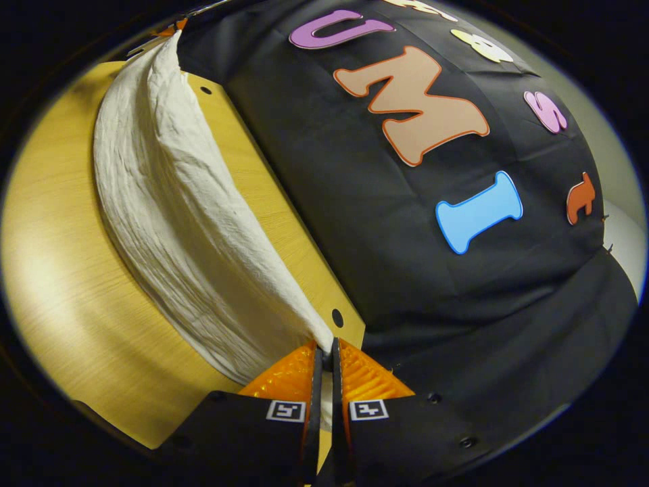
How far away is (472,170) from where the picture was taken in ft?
1.310

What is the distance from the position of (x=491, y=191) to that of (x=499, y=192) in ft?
0.094

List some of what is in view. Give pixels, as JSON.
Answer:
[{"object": "table", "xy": [61, 304]}]

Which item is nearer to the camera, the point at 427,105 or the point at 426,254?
the point at 427,105

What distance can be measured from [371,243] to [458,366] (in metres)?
0.600

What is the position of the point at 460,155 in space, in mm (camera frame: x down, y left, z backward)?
(-233, -314, -390)

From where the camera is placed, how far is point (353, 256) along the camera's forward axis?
56.4cm

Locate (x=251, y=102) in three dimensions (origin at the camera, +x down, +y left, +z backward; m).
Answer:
(-0.450, 0.205, -0.458)

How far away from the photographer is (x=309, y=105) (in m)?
0.424

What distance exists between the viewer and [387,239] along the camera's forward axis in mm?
514

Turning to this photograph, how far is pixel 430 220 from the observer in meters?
0.466

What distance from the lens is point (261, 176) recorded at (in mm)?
500

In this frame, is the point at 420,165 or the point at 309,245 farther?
the point at 309,245

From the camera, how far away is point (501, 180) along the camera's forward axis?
15.31 inches

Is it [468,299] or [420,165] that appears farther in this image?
[468,299]

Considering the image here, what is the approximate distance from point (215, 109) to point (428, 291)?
0.827 m

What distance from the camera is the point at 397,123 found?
387 millimetres

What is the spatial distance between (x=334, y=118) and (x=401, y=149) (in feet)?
0.563
